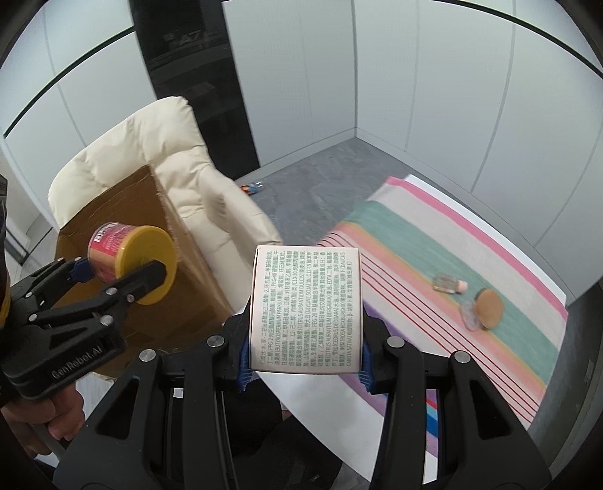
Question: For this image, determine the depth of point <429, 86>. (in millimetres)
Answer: ~823 millimetres

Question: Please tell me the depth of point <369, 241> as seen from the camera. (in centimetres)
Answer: ~41 centimetres

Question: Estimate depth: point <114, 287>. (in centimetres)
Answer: ~10 centimetres

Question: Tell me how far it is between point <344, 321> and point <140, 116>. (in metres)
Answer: ~0.68 metres

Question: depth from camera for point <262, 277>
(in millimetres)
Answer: ~88 millimetres

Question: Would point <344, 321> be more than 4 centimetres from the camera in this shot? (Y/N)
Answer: Y

